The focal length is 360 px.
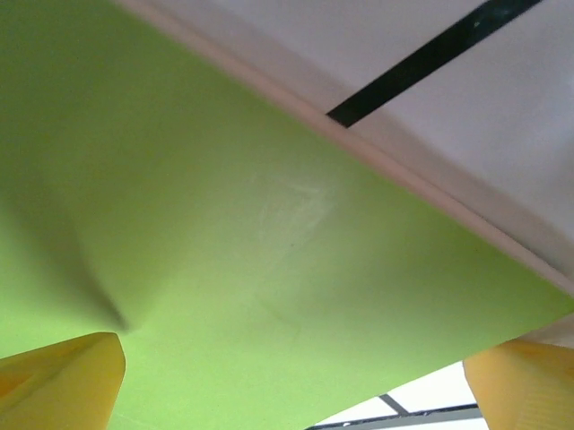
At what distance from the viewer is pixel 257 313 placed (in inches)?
3.43

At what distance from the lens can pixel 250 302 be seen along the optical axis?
0.279 feet

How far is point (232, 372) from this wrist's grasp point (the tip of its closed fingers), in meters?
0.027

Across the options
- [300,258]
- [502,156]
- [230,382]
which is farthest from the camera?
[230,382]

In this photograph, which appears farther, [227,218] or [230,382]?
[230,382]

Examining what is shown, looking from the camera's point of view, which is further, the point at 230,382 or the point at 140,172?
the point at 230,382

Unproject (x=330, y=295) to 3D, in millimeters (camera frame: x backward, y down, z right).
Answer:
(-78, 17, 10)

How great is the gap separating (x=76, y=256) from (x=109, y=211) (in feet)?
0.064

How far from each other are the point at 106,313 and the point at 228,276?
0.043 metres

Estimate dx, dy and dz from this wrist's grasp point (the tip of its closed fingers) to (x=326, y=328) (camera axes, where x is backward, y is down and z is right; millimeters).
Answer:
(7, -8, 7)

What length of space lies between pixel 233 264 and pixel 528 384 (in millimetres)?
64

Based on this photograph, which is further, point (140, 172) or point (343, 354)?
point (343, 354)

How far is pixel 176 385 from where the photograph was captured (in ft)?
0.396

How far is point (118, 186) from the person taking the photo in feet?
0.228

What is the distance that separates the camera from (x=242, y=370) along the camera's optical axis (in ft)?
0.348

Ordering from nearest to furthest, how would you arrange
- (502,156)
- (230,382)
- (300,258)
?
(502,156), (300,258), (230,382)

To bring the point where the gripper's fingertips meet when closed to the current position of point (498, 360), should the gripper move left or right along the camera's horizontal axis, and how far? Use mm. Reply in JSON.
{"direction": "right", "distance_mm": 46}

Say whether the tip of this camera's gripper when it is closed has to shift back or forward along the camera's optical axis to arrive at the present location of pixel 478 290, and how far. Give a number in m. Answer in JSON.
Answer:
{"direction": "back", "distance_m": 0.023}

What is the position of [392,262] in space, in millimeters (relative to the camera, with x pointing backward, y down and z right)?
(-69, 8, 21)

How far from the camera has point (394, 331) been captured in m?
0.082

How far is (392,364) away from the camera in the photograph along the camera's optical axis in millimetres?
90

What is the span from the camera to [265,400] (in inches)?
4.58

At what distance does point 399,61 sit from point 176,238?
0.179 feet

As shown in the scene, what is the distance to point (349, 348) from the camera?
90mm

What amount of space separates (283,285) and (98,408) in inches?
2.07

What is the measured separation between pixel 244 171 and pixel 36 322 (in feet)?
0.307

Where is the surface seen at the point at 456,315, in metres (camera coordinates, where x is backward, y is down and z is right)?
(-0.075, 0.021, 0.036)
